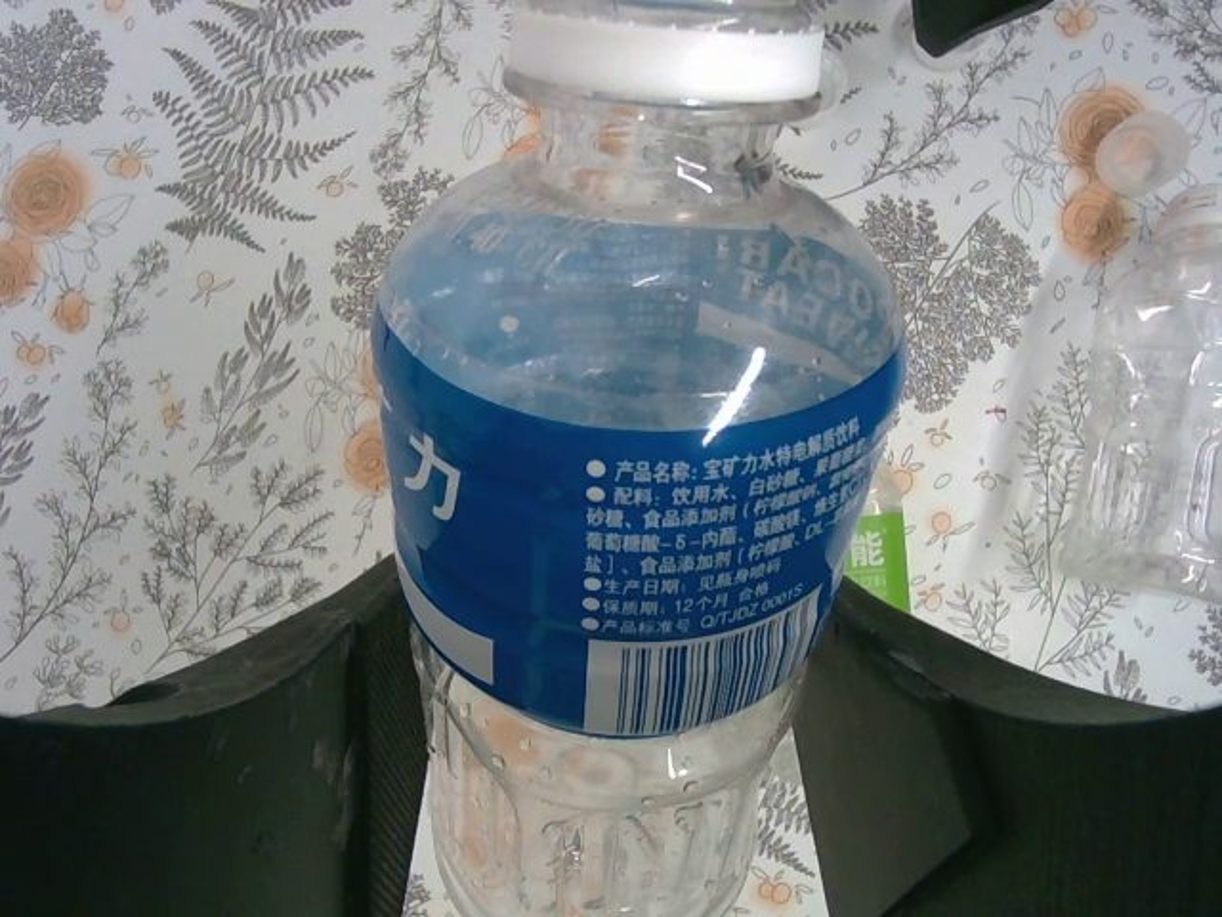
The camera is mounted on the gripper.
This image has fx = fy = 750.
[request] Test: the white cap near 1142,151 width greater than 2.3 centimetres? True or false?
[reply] true
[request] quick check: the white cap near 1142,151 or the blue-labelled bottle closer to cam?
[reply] the blue-labelled bottle
